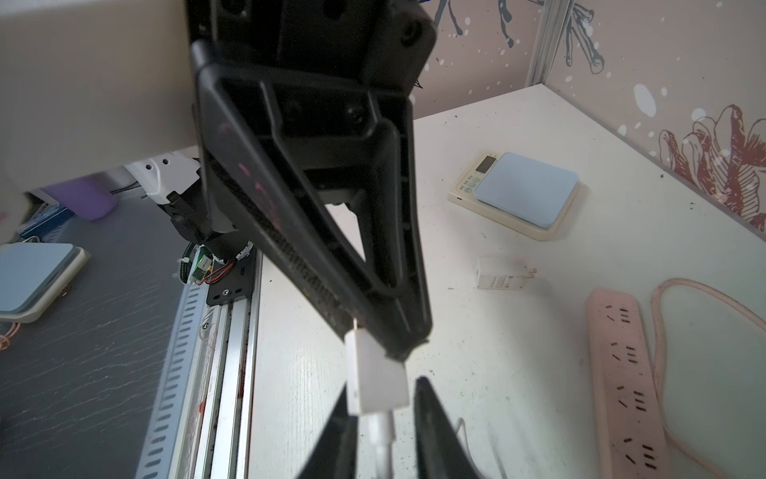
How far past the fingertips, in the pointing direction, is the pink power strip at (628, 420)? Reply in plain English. The pink power strip is 0.093 m ahead.
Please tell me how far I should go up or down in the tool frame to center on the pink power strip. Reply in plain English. You need 0.168 m down.
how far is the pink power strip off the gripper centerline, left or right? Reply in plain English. Something like 0.228 m to the right.
